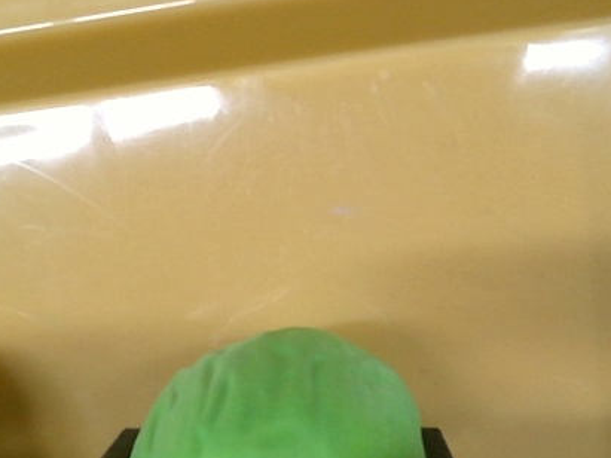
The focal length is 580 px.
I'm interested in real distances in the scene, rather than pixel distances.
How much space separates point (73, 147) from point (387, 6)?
0.345ft

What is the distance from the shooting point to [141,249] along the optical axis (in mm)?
184

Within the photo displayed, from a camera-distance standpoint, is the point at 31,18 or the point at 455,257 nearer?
the point at 31,18

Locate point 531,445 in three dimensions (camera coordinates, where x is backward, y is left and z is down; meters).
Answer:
(-0.180, -0.072, 0.069)

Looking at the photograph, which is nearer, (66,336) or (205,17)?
(205,17)

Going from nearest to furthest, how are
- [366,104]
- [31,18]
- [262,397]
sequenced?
1. [262,397]
2. [31,18]
3. [366,104]

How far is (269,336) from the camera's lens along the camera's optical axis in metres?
0.137

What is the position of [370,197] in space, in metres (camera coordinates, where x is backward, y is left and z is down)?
(-0.179, -0.020, -0.010)

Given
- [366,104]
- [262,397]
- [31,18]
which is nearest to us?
[262,397]

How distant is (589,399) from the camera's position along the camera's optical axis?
7.00 inches

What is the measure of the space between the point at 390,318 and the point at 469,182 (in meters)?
0.049

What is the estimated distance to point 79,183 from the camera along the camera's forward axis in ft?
0.605

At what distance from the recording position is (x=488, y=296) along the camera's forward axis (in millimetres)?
178

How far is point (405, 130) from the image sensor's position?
0.580ft

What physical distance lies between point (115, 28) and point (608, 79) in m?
0.143

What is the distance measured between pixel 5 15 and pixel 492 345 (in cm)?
17.0

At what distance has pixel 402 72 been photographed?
176 millimetres

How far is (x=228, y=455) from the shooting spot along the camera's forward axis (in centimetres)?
10.9

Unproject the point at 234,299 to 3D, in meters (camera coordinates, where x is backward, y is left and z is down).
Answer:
(-0.183, 0.023, 0.023)

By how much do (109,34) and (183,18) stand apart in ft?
0.071

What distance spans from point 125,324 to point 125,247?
0.083 feet

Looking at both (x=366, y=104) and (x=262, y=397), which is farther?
(x=366, y=104)

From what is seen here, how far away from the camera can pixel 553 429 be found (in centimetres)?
17.9
